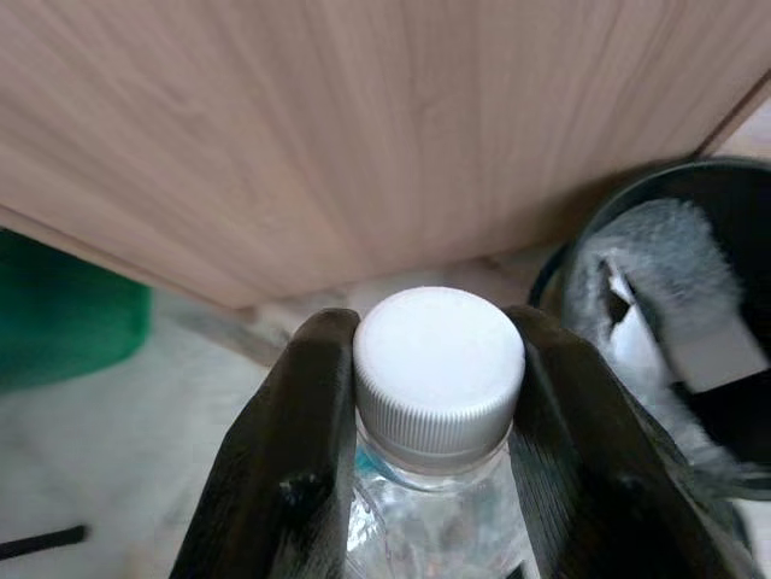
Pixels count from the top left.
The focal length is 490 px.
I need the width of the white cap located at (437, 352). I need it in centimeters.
That'd be about 2.6 centimeters.
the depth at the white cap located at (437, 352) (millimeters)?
The depth is 82 millimeters.
